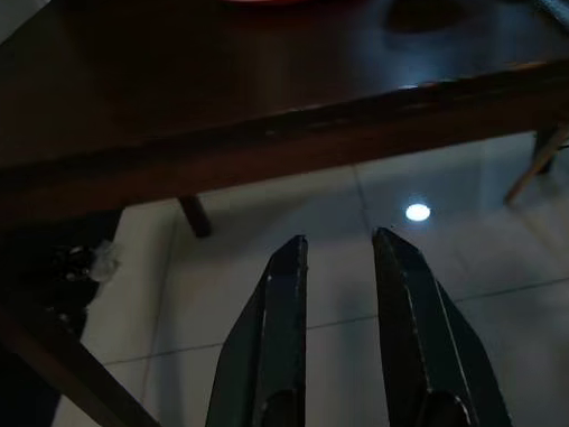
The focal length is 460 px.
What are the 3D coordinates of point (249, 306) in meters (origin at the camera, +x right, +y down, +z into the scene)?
(-0.007, 0.018, 0.088)

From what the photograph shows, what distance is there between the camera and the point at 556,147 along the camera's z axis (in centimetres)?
98.6

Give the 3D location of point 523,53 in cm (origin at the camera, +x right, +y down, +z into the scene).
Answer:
(17.2, -11.5, 31.4)

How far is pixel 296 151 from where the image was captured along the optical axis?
0.349 meters

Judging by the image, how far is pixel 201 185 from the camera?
37.1cm

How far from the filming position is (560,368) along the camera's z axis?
821 mm

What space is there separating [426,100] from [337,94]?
0.063 m

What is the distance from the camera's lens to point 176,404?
3.031 feet

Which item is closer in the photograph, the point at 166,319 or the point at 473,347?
the point at 473,347

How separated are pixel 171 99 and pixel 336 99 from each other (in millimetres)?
144

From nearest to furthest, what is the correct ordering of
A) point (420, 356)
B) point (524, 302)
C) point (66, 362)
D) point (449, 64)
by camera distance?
point (420, 356), point (449, 64), point (66, 362), point (524, 302)

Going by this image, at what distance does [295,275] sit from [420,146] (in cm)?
28.8

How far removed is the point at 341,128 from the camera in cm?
33.2

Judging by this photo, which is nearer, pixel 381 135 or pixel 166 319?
pixel 381 135

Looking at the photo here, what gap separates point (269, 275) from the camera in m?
0.093

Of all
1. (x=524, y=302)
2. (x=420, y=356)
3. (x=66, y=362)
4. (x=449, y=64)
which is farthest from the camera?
(x=524, y=302)

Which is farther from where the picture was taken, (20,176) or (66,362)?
(66,362)

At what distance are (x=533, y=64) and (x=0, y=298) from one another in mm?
523

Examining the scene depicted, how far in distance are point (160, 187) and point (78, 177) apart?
0.063m

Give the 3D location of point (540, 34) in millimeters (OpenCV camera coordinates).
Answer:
(195, -137, 331)

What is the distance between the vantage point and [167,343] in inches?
40.71

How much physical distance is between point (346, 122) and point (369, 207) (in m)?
0.911

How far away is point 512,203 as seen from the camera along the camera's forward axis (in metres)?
1.126
